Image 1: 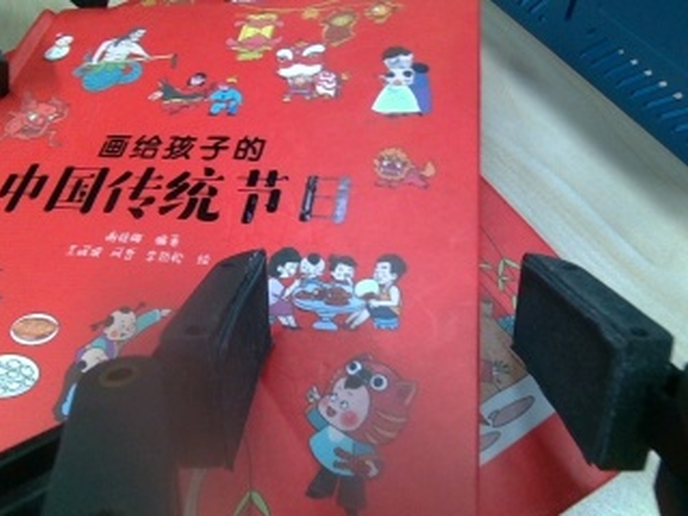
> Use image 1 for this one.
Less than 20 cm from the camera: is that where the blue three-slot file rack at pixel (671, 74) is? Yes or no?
Yes.
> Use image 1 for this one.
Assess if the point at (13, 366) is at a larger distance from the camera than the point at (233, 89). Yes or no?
No.
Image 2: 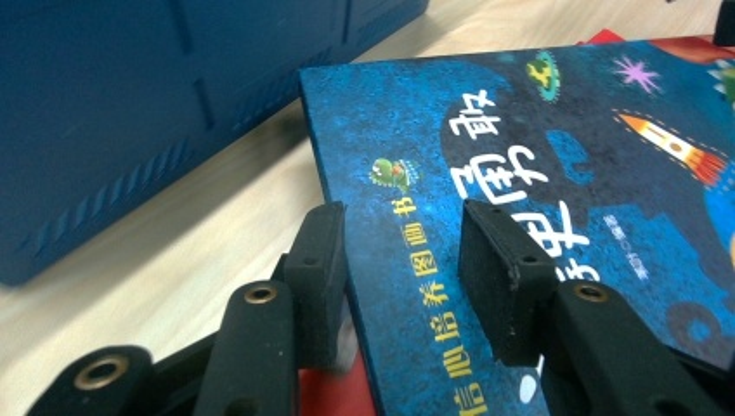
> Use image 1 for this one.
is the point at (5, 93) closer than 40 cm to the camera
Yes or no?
Yes.
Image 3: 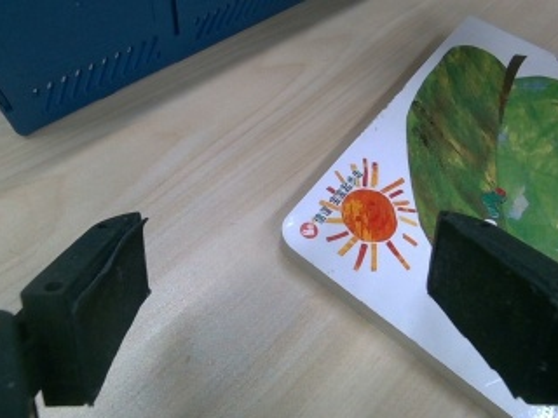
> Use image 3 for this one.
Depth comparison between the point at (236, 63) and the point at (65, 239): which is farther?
The point at (236, 63).
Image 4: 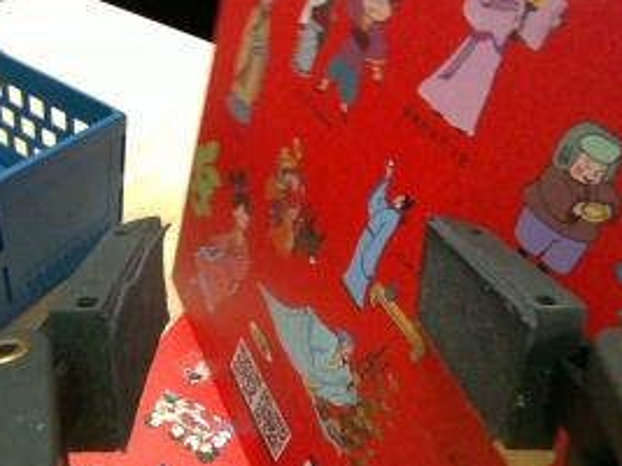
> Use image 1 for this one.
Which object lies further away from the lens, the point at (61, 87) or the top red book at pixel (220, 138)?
The point at (61, 87).
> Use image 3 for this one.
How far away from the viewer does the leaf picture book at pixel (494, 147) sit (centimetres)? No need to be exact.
About 17 cm.
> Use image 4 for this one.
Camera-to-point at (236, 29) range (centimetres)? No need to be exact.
About 19 cm.
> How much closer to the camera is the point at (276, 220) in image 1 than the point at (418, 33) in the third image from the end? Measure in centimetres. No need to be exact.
13 cm.
